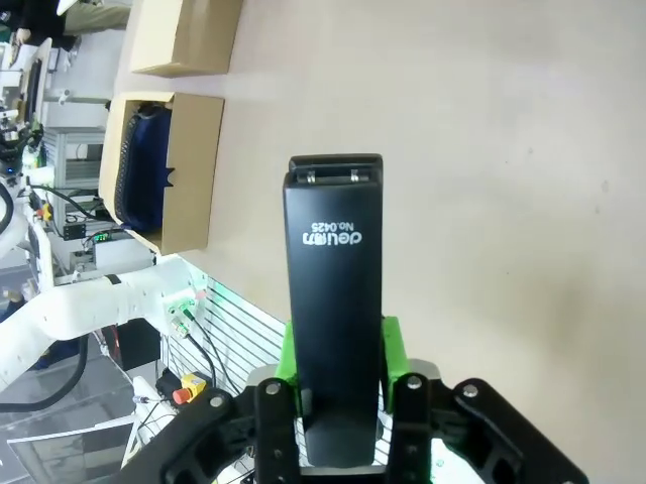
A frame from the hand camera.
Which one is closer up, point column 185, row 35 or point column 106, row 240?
point column 185, row 35

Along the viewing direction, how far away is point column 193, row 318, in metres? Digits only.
0.828

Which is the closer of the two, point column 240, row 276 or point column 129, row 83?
point column 240, row 276

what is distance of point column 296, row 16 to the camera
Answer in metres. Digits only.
0.405

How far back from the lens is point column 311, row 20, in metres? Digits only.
0.393

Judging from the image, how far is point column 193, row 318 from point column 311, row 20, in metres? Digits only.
0.696

